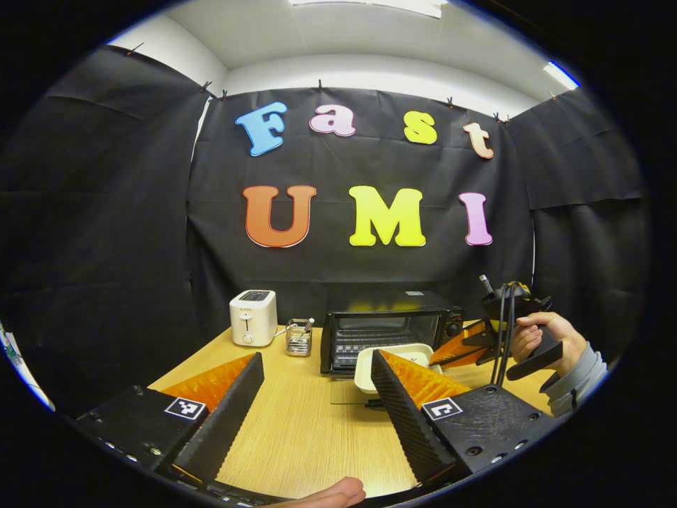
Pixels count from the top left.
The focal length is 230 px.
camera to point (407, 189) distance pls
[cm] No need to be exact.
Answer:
96 centimetres.
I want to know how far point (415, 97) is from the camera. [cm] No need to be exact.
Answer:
97 centimetres.
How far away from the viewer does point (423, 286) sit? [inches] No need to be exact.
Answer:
36 inches.
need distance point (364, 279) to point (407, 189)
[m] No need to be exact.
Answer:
0.50 metres.
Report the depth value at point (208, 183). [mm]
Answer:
831 millimetres.
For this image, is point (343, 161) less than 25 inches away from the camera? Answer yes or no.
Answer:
No.
